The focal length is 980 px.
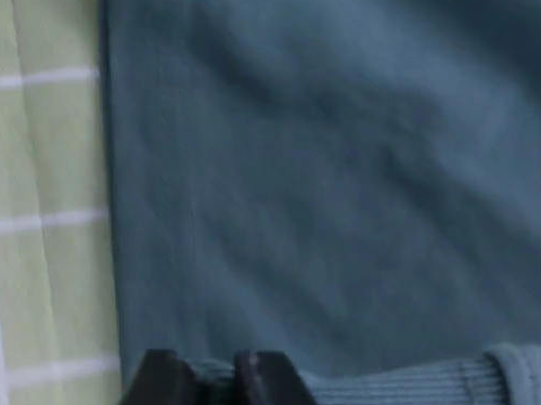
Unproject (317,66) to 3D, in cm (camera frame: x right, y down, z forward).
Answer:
(1.3, -3.9, 27.9)

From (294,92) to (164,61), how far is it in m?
0.04

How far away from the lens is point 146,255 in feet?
0.86

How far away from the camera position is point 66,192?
10.37 inches

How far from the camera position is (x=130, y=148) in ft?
0.88

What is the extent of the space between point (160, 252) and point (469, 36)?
0.11 meters

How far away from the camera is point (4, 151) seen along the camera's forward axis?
0.856ft

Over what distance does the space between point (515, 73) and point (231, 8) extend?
0.08 metres

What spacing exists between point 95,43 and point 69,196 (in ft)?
0.15

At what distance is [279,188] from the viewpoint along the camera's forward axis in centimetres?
27.2

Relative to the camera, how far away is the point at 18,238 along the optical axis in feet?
0.85

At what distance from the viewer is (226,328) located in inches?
10.31

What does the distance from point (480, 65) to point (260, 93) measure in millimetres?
65

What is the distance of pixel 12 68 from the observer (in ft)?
0.87

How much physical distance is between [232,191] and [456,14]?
84 millimetres

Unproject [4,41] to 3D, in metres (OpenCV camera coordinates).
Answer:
(-0.074, -0.045, 0.266)

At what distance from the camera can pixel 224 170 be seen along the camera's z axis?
27.1 cm

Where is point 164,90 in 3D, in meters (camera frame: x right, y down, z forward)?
(-0.030, -0.031, 0.271)
